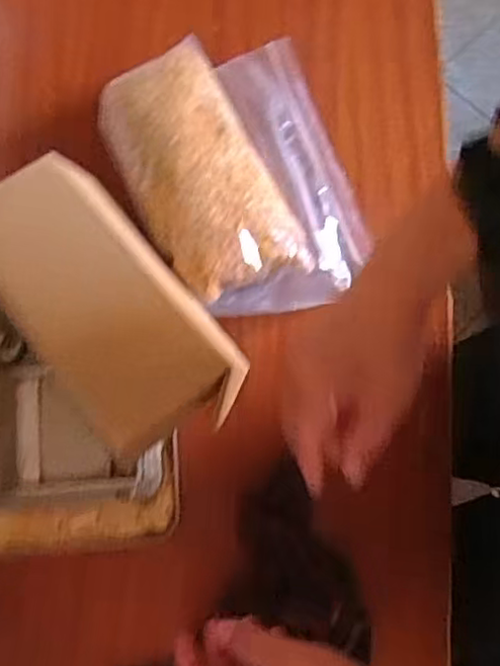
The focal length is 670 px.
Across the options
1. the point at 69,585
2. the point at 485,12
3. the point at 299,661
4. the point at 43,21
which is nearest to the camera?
the point at 299,661

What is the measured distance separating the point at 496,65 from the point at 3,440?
4.733 feet

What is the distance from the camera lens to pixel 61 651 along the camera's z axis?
56.0 centimetres

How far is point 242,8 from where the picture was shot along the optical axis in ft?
2.48

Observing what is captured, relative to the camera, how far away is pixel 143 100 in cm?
54.3

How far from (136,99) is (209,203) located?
115mm

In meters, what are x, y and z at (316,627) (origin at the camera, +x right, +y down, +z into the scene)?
(0.046, 0.208, 0.483)

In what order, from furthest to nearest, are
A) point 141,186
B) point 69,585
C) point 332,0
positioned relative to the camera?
1. point 332,0
2. point 69,585
3. point 141,186

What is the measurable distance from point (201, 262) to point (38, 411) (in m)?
0.17

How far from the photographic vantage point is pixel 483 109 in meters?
1.47

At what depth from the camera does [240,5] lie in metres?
0.75

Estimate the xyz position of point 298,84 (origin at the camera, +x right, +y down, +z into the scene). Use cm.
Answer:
(4.3, -22.8, 60.8)

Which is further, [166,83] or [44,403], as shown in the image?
[166,83]

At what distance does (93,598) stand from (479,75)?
1.38 meters

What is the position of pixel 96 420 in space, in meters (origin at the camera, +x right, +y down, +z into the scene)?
(-0.098, 0.055, 0.422)

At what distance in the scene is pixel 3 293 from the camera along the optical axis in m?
0.44

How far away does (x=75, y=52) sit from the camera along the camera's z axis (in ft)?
2.36

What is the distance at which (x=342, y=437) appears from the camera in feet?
1.30

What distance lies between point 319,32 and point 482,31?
0.91 metres

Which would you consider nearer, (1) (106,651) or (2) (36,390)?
(2) (36,390)

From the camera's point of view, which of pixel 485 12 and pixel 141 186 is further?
pixel 485 12

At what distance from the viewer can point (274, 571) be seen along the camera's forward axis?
1.647 ft

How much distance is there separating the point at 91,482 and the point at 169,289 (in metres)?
0.15
